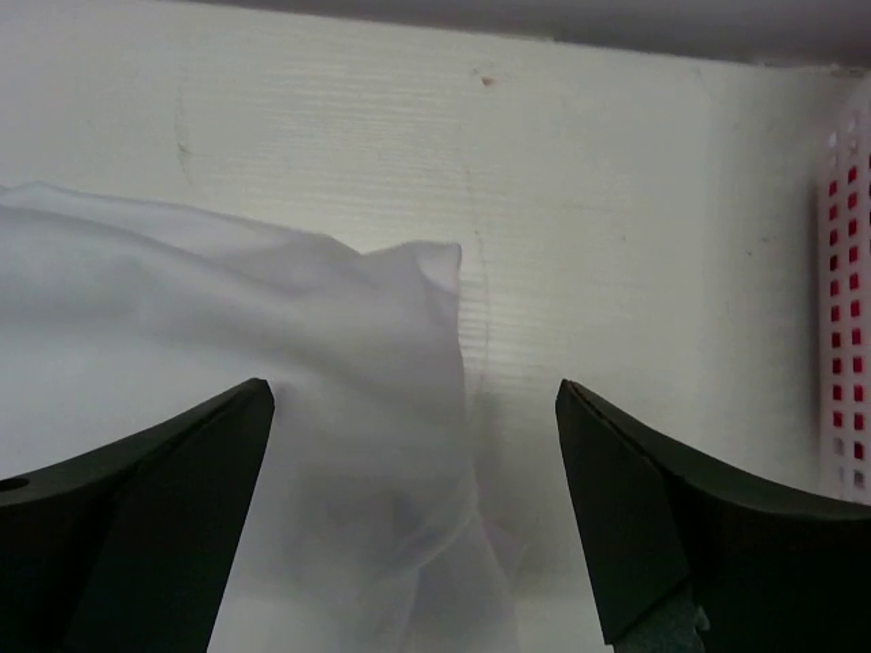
Q: What about the white cloth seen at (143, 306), within 4.9 centimeters of the jaw tips? True or false?
A: False.
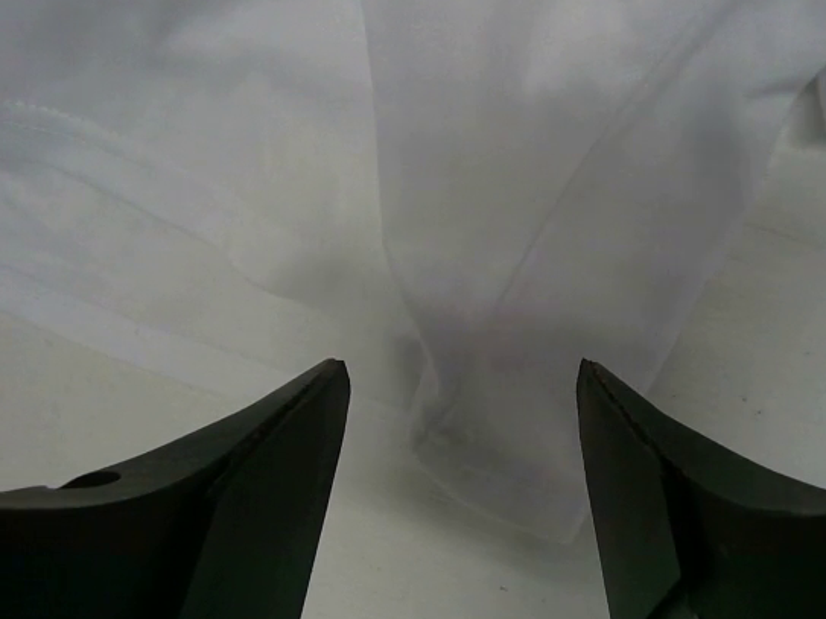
Q: What about the white cloth seen at (580, 95), within 3 centimeters of the jaw tips? True or false?
A: False.
